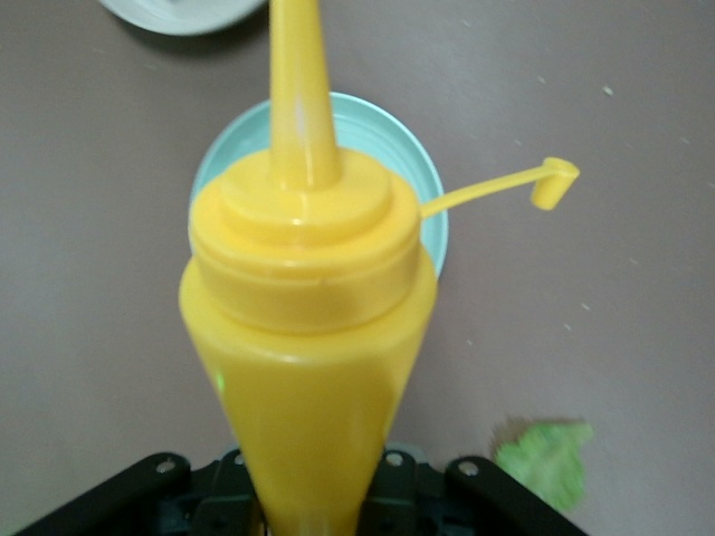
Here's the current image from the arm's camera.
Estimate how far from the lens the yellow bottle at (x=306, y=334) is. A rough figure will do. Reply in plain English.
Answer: Somewhere near 6 cm.
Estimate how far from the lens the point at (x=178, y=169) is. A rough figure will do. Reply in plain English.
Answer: Somewhere near 36 cm.
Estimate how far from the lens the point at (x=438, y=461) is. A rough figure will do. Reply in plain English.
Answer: Somewhere near 35 cm.
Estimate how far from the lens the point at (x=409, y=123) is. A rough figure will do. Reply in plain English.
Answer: Somewhere near 33 cm.
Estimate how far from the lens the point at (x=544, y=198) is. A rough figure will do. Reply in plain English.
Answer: Somewhere near 30 cm.
